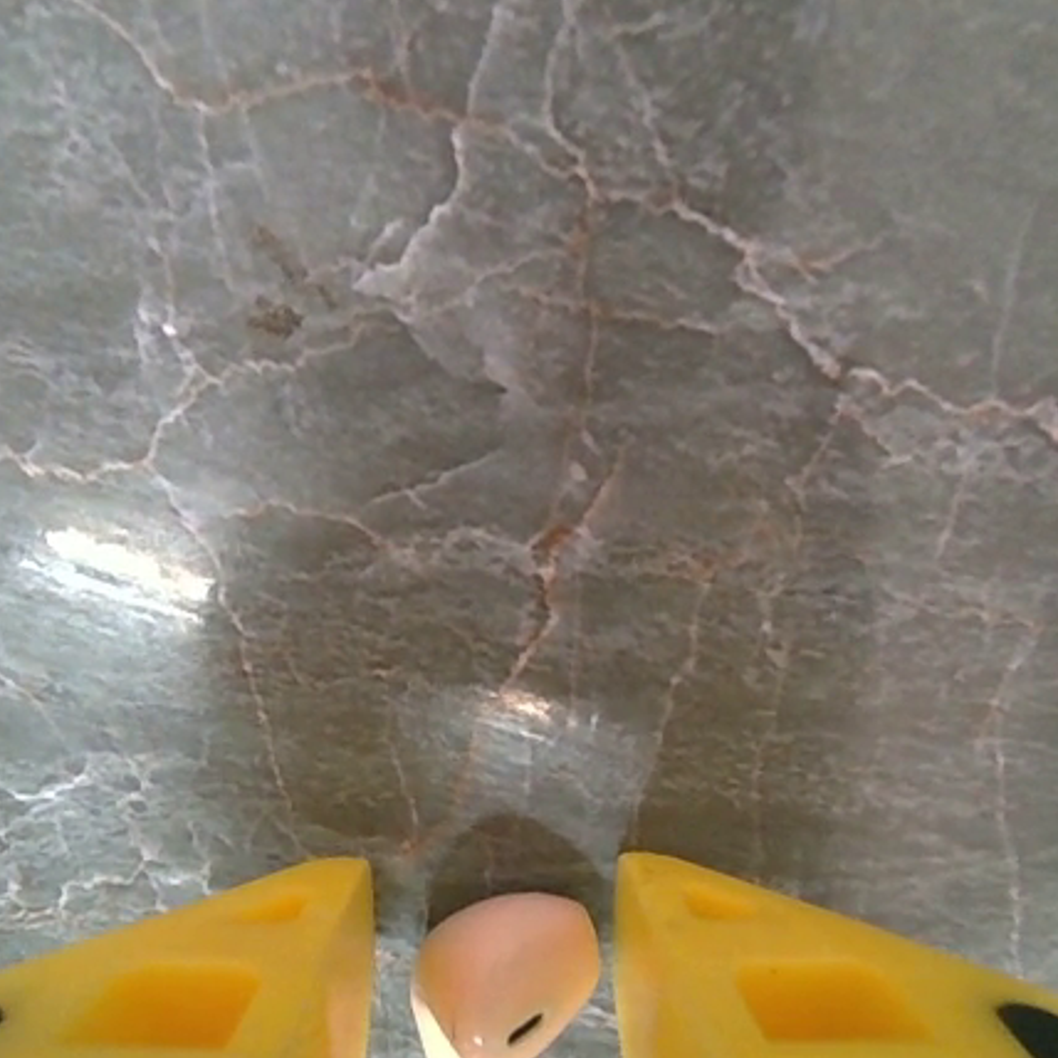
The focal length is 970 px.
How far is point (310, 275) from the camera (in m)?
0.068
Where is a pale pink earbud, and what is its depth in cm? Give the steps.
Location: (505, 975)
Edge pixels: (425, 936), (549, 1043)
Span in the image = √((549 - 425)² + (1043 - 936)²) = 164 px
True span ≈ 1.6 cm
Distance from the camera = focal length · true span / span in the image = 970 · 1.6 / 164 = 9.5 cm
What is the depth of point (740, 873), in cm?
8.9
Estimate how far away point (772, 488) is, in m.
0.073
